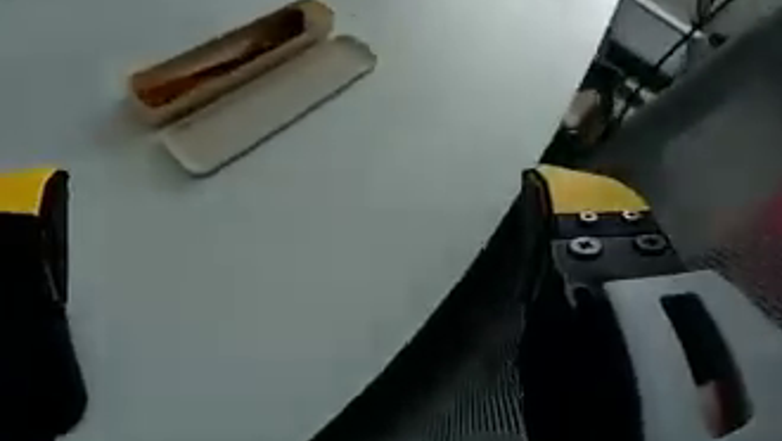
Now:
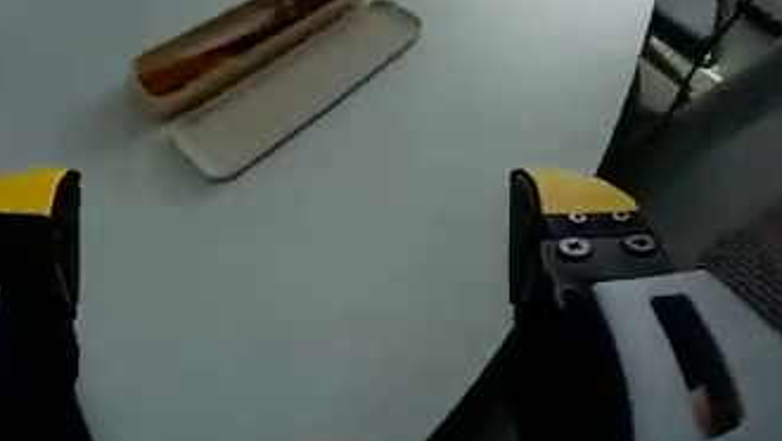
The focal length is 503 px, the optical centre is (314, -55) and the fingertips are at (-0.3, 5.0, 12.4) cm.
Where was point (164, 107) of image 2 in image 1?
[158, 117]
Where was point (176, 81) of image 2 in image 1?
[168, 96]
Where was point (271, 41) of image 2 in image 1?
[246, 67]
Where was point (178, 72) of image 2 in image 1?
[171, 88]
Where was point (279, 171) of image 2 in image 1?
[250, 171]
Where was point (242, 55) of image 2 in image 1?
[222, 77]
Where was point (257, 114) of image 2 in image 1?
[230, 125]
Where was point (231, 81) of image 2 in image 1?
[210, 98]
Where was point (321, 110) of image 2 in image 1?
[285, 123]
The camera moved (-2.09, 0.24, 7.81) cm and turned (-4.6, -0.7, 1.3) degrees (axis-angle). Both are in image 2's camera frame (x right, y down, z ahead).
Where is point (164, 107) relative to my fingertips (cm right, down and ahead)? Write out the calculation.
Match in image 1: (158, 117)
Lens distortion: too large to triangulate
Depth by eye ≈ 33.2 cm
Right of the camera ≈ -10.6 cm
Down from the camera ≈ 11.5 cm
From the fingertips = (right, down, depth) − fingertips = (-10.6, 11.5, 33.2) − (-0.3, 5.0, 12.4) = (-10.3, 6.5, 20.8) cm
Would closing now pinch that exact spot? no
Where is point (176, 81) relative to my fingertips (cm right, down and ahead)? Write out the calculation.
Match in image 1: (168, 96)
Lens distortion: too large to triangulate
Depth by eye ≈ 35.7 cm
Right of the camera ≈ -10.3 cm
Down from the camera ≈ 10.2 cm
From the fingertips = (right, down, depth) − fingertips = (-10.3, 10.2, 35.7) − (-0.3, 5.0, 12.4) = (-10.0, 5.2, 23.3) cm
Would closing now pinch that exact spot? no
